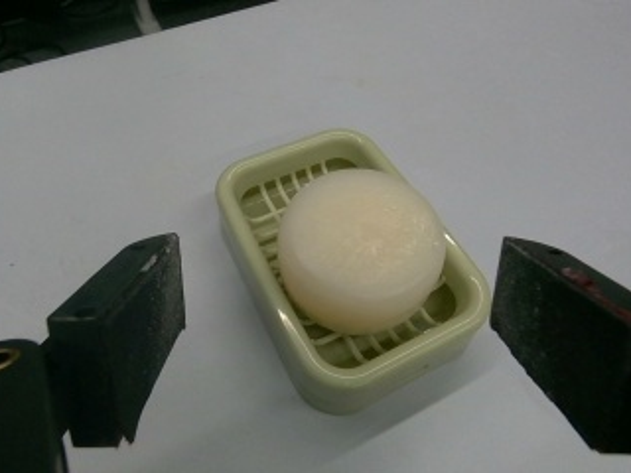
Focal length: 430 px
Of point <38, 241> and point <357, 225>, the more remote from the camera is point <38, 241>.
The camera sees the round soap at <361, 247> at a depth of 16.0 cm.
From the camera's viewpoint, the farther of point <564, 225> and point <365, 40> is point <365, 40>.
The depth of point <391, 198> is 17.1 cm.
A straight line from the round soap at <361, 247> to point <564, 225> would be 14.1 cm long.
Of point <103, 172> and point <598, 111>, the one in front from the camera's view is point <103, 172>.
